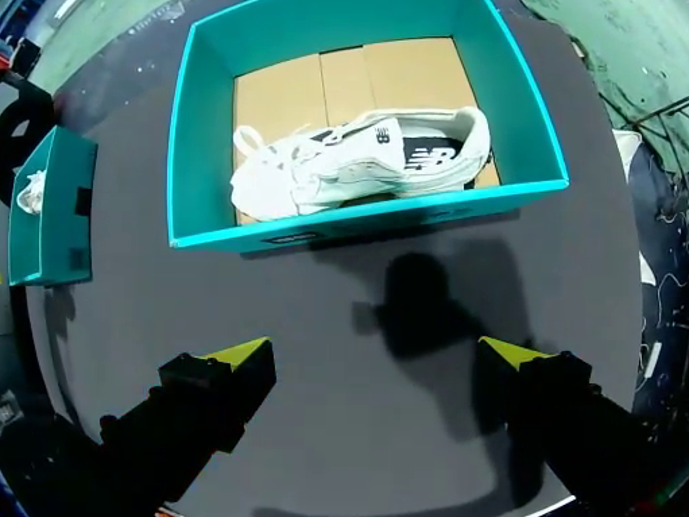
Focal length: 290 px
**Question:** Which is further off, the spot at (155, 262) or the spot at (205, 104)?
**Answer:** The spot at (155, 262) is more distant.

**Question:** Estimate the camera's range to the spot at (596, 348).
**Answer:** The spot at (596, 348) sits about 0.297 m away.

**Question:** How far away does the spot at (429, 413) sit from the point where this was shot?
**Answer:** Maybe 0.333 m.

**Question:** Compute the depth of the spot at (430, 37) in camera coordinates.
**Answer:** Estimated at 0.328 m.

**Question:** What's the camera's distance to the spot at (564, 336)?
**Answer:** About 0.307 m.

